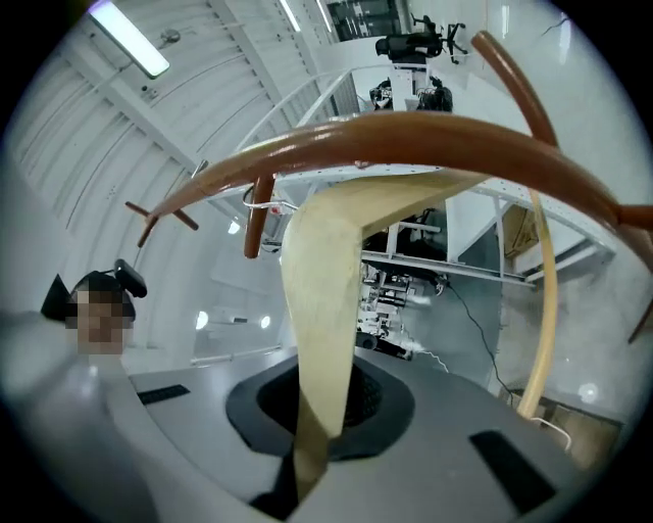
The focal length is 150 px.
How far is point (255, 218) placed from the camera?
0.13m

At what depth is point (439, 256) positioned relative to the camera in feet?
4.63

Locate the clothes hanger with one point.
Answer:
[324,297]

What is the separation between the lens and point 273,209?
2.445 feet
